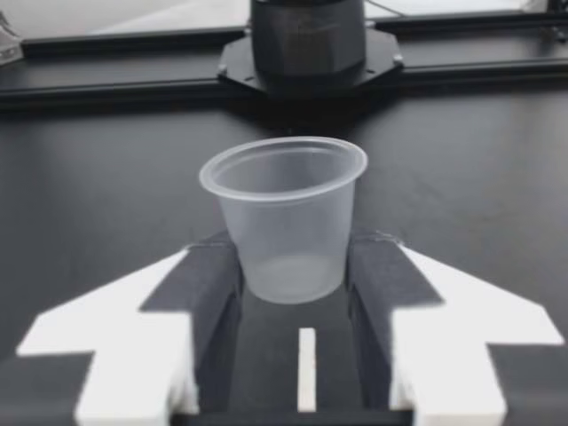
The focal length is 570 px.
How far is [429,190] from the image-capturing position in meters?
0.446

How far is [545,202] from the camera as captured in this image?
421mm

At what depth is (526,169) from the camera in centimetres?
45.9

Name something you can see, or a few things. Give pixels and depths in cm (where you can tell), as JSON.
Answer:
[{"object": "cup", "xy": [284, 217]}, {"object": "white strip", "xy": [306, 367], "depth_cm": 31.6}]

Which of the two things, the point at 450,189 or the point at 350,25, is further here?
the point at 350,25

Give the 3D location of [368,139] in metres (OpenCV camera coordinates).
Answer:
(0.061, -0.064, 0.518)

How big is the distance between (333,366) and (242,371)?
0.167 feet

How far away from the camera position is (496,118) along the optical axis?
20.94 inches

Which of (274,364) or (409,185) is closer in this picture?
(274,364)

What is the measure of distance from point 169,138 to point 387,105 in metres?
0.218

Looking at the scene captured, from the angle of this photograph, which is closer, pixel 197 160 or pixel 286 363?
pixel 286 363

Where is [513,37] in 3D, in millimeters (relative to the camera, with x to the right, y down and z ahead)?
(259, -211, 692)

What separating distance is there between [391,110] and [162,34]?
1.197 feet

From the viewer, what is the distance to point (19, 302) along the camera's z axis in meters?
0.378

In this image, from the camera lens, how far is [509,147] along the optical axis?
48.7cm

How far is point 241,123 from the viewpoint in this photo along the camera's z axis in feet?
1.847

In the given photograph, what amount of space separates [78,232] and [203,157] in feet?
0.431

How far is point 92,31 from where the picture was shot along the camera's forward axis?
0.859 m
